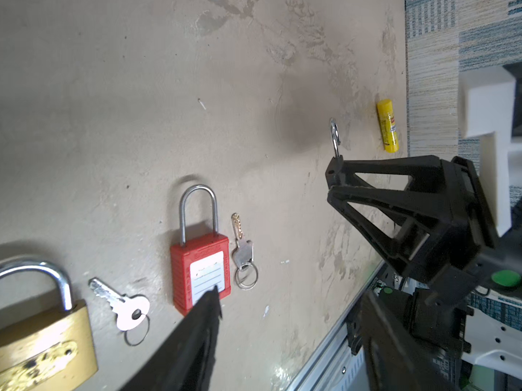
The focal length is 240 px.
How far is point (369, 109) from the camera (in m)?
0.435
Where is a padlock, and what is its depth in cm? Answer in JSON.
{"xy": [199, 256], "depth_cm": 17.7}
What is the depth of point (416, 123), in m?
0.650
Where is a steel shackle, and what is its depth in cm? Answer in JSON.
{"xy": [20, 265], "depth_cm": 11.7}
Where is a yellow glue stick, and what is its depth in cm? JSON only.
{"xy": [385, 111], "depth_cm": 44.9}
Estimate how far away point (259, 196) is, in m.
0.246
